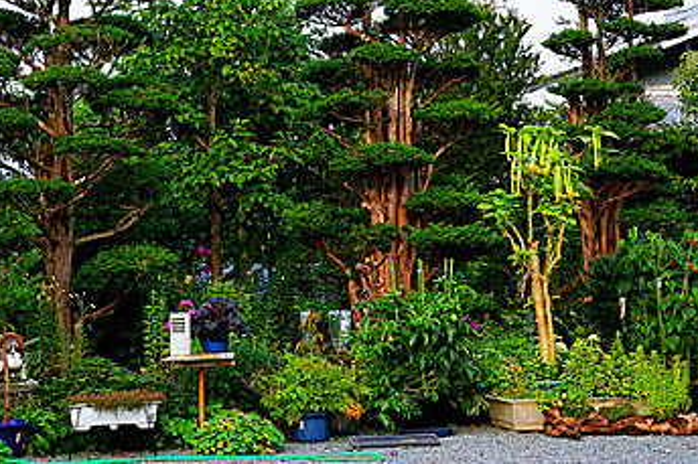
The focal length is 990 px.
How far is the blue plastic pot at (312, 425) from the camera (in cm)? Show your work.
Edge pixels: (295, 427), (330, 427)
Real span ≈ 25.7 cm
Span in pixels = 330 - 295 = 35 px
Depth = focal length · real span / span in pixels = 990 · 25.7 / 35 = 726.9 cm
